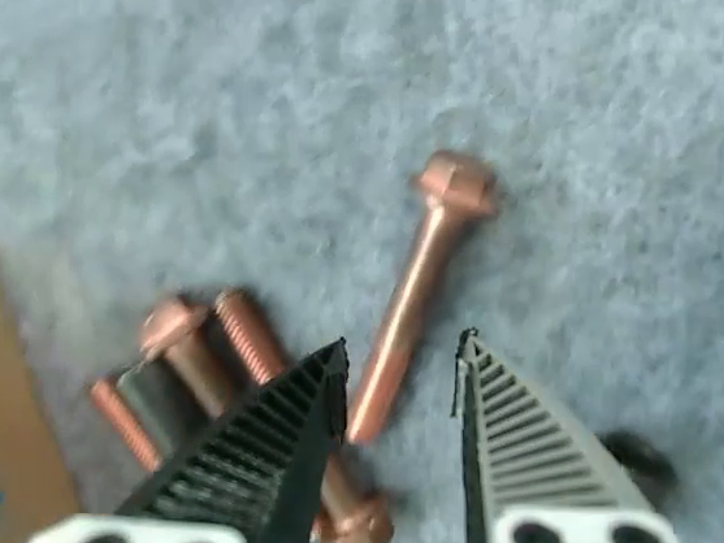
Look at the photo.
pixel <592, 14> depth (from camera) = 12 centimeters
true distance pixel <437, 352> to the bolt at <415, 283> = 2 centimeters
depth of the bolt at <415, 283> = 13 centimeters
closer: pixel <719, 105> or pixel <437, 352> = Pixel <719, 105>
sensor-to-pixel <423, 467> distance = 15 centimeters
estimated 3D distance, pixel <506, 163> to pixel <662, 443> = 8 centimeters
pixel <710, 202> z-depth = 12 centimeters
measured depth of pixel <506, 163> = 13 centimeters
